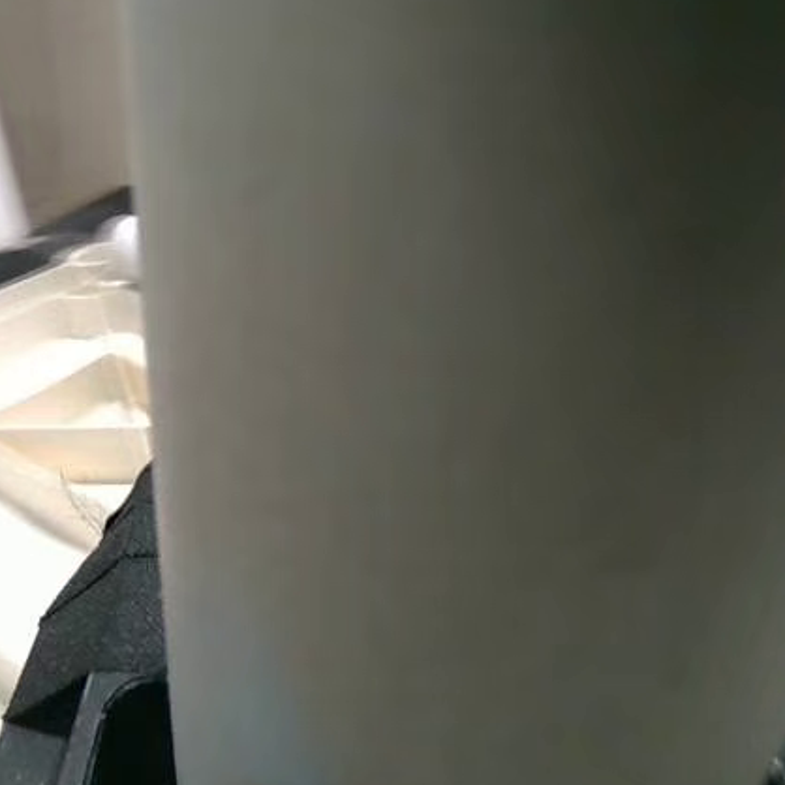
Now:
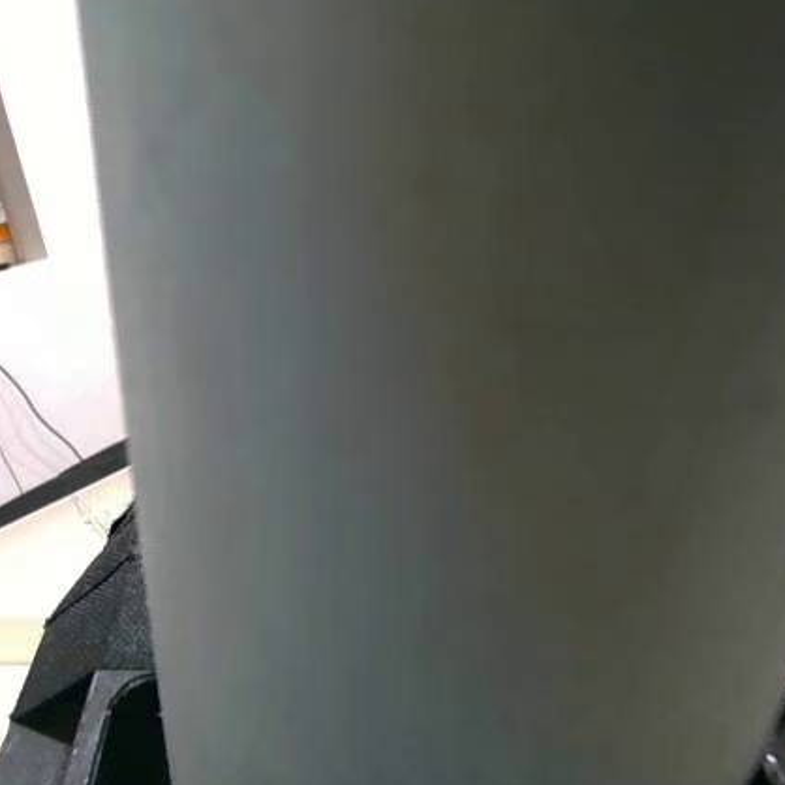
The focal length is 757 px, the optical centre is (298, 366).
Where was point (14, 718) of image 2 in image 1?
on the gripper
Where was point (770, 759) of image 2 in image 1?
on the gripper
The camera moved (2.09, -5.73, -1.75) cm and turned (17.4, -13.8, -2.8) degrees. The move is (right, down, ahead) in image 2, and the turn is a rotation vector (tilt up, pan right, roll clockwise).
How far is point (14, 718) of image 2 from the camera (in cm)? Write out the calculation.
In image 1: it moves with the camera, so can't triangulate
Depth: about 6.5 cm
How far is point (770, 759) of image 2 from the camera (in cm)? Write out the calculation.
In image 1: it moves with the camera, so can't triangulate
Depth: about 6.2 cm
